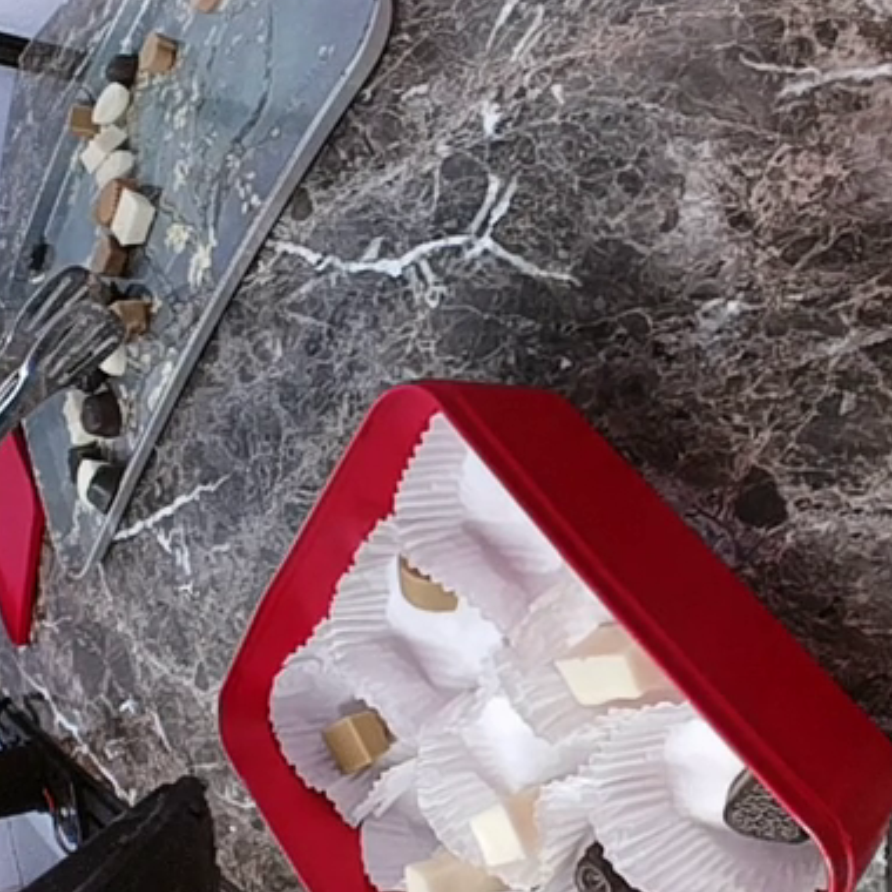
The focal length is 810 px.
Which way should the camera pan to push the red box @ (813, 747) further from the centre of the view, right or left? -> Left.
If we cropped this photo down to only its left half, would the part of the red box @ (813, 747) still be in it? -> No.
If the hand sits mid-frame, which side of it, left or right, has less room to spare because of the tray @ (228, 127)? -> Left.
